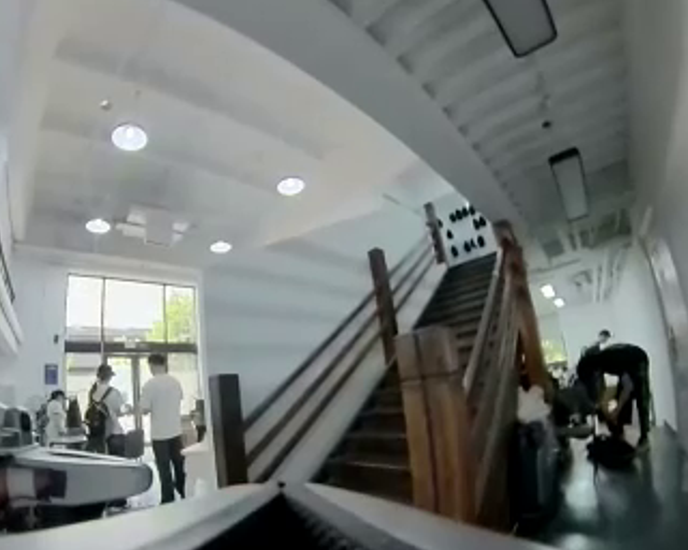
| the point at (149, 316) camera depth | 643.9 cm. |
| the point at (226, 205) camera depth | 659.3 cm. |
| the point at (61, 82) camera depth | 324.9 cm. |
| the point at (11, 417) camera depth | 16.3 cm. |
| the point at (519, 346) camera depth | 249.7 cm. |
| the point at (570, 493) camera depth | 199.2 cm. |
